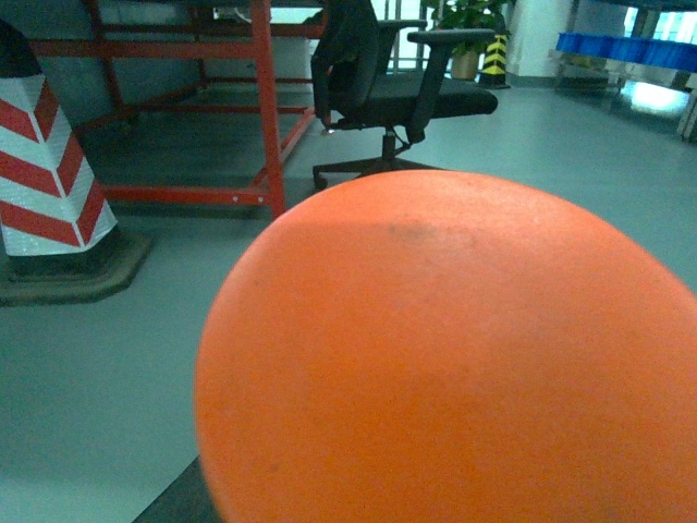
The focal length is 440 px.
The real-world distance between the surface at column 68, row 288 and the surface at column 104, row 215 is approximately 23.3 cm.
From the viewpoint of this photo, the surface at column 328, row 33 is 137.7 cm away.
Seen from the camera, the surface at column 104, row 215 lies at a depth of 124.4 cm.
From the surface at column 427, row 266 to the surface at column 529, row 283 it is 1.6 cm.
The surface at column 429, row 281 has a depth from the camera of 6.9 cm.
